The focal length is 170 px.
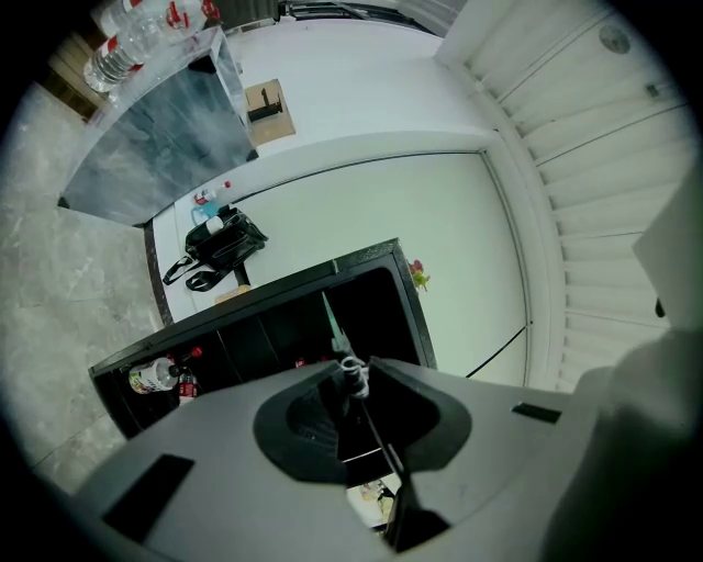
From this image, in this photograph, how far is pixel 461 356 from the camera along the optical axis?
3.413 ft

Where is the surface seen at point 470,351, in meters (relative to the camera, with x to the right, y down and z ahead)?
(0.893, 0.550, 1.055)

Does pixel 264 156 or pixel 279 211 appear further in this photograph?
pixel 279 211

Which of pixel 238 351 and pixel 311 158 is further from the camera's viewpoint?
pixel 311 158

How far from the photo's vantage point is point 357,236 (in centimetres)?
89.8

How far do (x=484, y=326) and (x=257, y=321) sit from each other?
148.1cm

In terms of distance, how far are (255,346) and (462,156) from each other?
6.106 ft

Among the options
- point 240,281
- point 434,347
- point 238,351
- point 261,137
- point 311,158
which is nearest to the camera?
point 238,351

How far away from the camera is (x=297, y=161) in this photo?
75.2 cm

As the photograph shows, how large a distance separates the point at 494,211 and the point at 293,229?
5.174 ft

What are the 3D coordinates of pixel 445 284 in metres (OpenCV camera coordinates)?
(0.594, 0.031, 0.993)

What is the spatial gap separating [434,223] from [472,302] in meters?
0.631

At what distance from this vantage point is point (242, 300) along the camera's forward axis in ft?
0.704

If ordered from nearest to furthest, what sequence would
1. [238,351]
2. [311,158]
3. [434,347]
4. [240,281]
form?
[238,351] < [311,158] < [240,281] < [434,347]

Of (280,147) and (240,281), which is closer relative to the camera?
(280,147)

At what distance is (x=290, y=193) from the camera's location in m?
0.852

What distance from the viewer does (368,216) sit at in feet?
2.985

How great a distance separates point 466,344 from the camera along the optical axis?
1.043 metres

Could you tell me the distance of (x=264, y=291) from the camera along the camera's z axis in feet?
0.724

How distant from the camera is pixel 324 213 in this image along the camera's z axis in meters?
0.874

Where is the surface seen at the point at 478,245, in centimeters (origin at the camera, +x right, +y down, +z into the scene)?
(92.6, -26.0, 105.0)

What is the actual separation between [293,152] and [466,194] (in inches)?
47.57

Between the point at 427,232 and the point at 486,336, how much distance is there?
0.966 meters
